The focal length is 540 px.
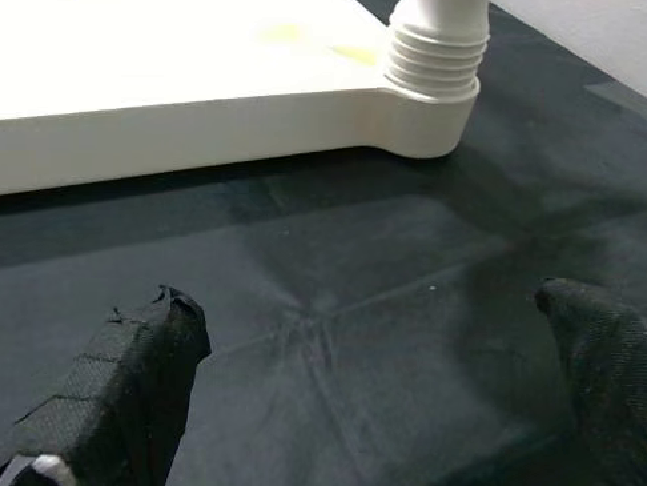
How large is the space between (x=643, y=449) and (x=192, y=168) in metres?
0.227

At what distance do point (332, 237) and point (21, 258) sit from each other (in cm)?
12.4

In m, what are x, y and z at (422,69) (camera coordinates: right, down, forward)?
(0.048, -0.084, 0.264)

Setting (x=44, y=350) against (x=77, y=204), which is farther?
(x=77, y=204)

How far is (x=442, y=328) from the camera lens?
0.696 feet

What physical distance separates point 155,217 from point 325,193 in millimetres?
81

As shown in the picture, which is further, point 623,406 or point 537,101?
point 537,101

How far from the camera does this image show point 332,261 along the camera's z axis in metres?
0.232

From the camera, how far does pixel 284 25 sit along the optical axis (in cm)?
37.9

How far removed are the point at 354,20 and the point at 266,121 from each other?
14.9 cm

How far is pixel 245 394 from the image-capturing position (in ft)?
0.585

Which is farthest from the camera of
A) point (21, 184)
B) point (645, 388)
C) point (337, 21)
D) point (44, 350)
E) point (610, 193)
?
point (337, 21)

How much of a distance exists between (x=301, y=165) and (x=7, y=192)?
0.133 metres

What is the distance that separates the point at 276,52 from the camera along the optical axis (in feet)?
1.146

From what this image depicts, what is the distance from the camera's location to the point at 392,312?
0.215 metres

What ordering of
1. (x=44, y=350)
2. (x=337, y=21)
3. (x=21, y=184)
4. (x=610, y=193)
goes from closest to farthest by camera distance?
1. (x=44, y=350)
2. (x=21, y=184)
3. (x=610, y=193)
4. (x=337, y=21)

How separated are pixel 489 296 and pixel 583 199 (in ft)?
0.354

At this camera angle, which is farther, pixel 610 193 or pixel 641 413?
pixel 610 193

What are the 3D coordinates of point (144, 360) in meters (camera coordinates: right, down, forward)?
(-0.025, 0.017, 0.077)

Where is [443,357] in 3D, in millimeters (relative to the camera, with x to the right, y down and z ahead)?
(45, 43, 201)

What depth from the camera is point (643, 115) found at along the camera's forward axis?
39.3 centimetres

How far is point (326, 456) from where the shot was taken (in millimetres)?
167

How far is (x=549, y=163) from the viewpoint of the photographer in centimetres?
32.0
